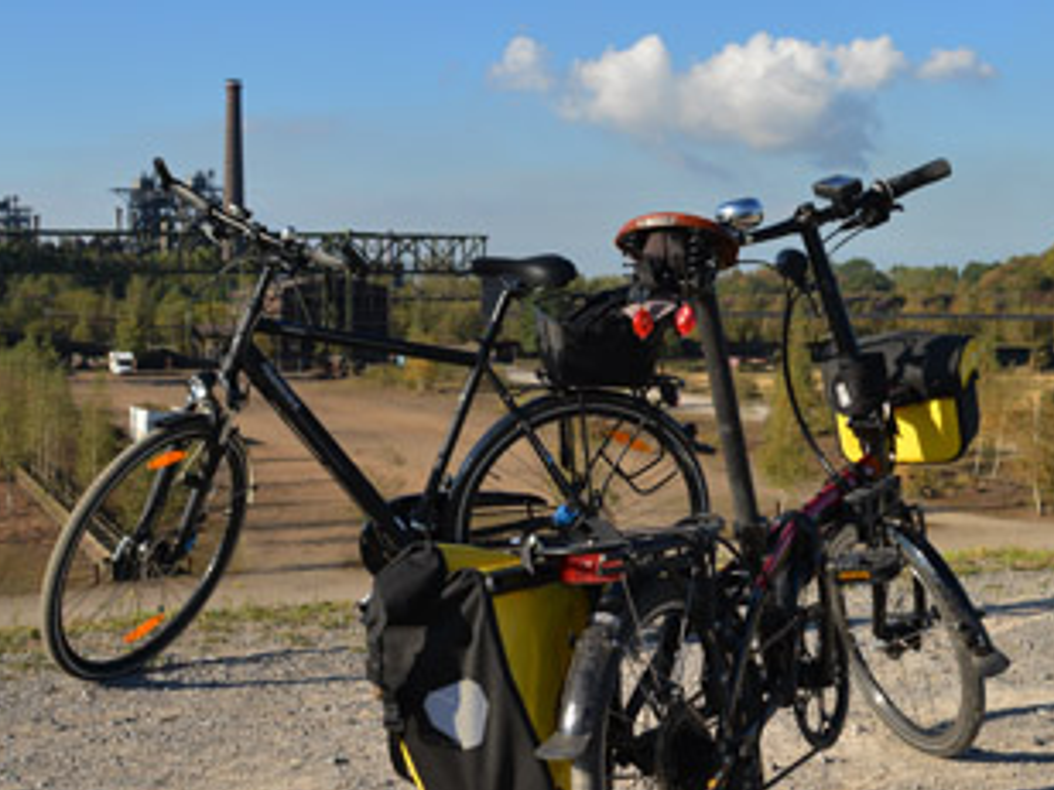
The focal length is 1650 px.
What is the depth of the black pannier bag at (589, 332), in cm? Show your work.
Edges: (536, 335), (658, 336)
Physical size ≈ 37.0 cm
Size in the image = √((658 - 536)² + (336 - 335)²) = 122 px
Depth = focal length × physical size / size in the image = 1650 × 37.0 / 122 = 500.4 cm
